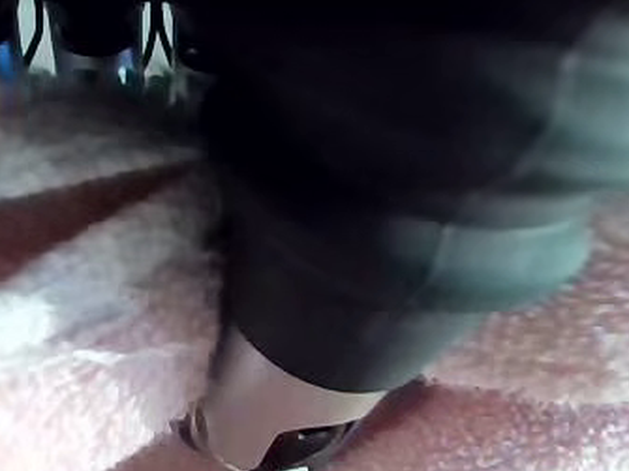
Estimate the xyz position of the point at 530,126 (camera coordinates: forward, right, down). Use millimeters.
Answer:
(58, 20, -10)

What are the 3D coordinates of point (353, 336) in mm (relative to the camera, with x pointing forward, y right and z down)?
(78, 5, 14)

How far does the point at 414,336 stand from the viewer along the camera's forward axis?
0.079 m

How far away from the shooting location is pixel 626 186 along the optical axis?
7.1cm

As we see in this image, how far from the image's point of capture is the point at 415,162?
0.202 feet

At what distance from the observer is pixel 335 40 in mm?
60

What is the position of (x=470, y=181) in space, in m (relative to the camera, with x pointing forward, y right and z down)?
(0.061, 0.015, -0.005)

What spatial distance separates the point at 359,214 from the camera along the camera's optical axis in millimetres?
67

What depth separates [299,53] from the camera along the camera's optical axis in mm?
62

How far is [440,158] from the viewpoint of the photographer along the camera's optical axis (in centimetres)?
6.1

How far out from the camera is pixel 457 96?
0.058 metres

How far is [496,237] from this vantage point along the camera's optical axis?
7.0cm
